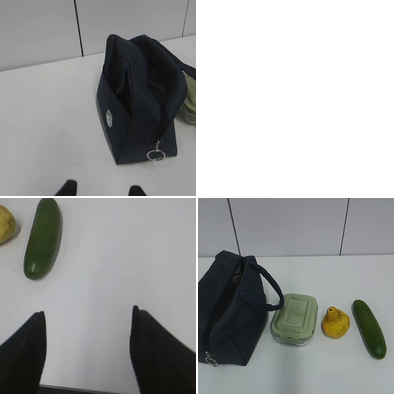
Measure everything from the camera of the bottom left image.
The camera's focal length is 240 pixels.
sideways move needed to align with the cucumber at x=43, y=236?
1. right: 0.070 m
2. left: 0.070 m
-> 2. left: 0.070 m
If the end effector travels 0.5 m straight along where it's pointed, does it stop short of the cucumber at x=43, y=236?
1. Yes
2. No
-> 2. No
